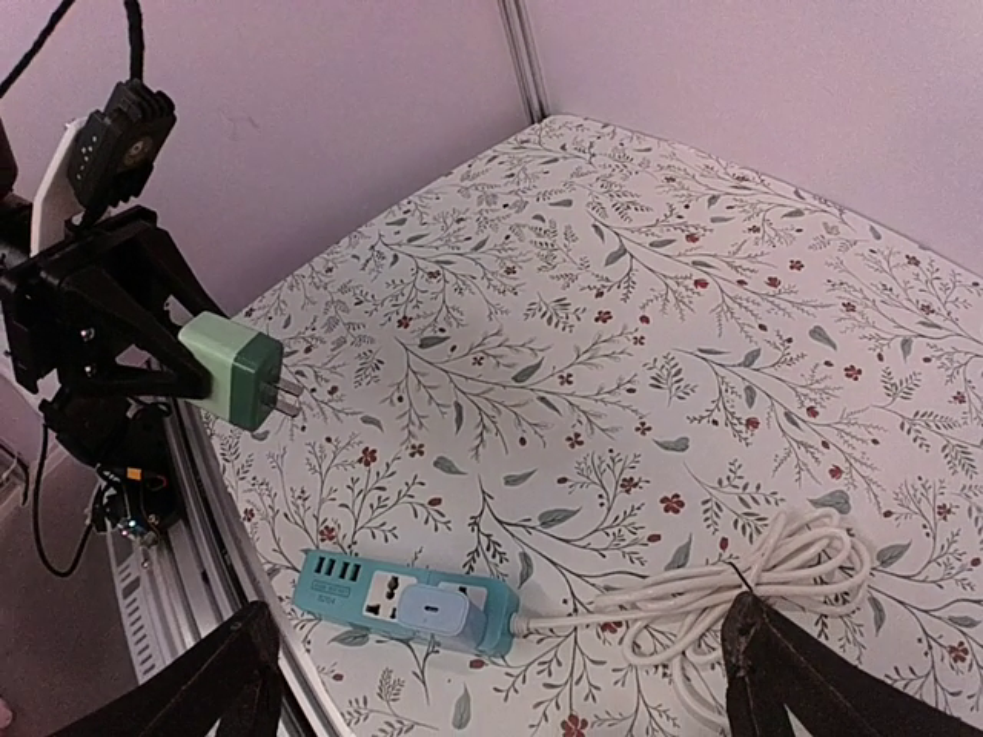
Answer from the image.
For a straight-on approach to the pale green plug, what lateral and vertical repositioning does the gripper need first (inches)?
Answer:
4 inches to the left and 0 inches up should do it.
Would the teal power strip remain out ahead of the end effector after it moves 12 inches forward?
Answer:
No
Determine the left-right offset of the teal power strip from the fingertips. Measure in inches.
Answer:
4 inches to the left to line up with the teal power strip.
